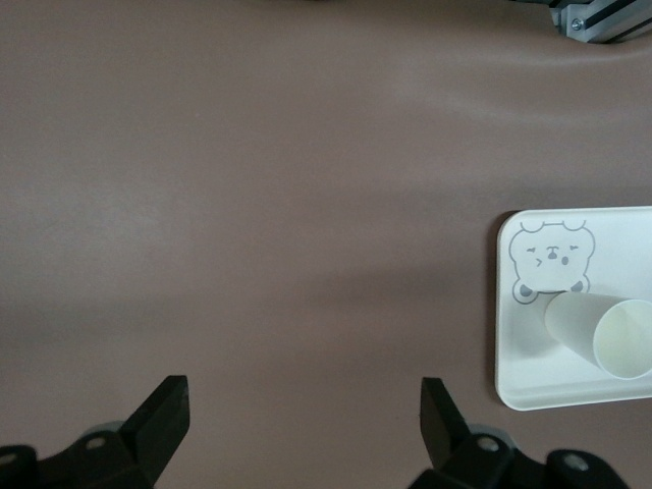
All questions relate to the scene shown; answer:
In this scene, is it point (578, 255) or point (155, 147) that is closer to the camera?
point (155, 147)

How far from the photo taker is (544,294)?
43.3cm

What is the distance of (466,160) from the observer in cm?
41.1

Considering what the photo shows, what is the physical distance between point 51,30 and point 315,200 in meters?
0.282

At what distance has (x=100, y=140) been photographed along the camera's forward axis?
1.199ft

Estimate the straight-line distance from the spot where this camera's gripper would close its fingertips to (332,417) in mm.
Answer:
279

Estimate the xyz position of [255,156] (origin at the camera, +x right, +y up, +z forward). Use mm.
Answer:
(-72, 90, 384)

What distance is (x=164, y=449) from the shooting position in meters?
0.131

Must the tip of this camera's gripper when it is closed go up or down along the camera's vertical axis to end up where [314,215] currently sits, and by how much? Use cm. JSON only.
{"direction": "up", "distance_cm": 9.6}

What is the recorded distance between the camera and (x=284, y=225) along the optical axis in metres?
0.394

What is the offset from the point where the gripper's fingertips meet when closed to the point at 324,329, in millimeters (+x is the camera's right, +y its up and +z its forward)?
(5, -21, 244)

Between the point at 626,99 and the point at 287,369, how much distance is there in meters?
0.467

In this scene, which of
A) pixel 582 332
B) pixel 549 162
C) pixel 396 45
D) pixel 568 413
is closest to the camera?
pixel 582 332

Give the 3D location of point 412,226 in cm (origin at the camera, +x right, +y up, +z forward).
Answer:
(8.6, 2.3, 41.0)

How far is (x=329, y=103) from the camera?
0.389 m

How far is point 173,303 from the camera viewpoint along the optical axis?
15.23 inches

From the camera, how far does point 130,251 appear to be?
37.8cm

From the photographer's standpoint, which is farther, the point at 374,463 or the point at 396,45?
the point at 374,463

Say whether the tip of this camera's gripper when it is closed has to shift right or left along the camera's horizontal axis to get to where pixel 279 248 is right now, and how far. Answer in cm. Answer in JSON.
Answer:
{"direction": "left", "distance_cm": 3.9}

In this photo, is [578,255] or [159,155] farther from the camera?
[578,255]

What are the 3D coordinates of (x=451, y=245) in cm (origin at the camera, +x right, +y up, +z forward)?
(13.0, 0.4, 41.7)

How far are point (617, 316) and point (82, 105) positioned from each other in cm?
55.2

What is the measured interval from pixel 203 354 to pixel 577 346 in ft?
1.205

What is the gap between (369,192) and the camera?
1.317ft

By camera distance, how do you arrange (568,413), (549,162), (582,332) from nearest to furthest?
(582,332), (549,162), (568,413)

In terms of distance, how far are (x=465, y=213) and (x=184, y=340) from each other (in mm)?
315

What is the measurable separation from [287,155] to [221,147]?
64 millimetres
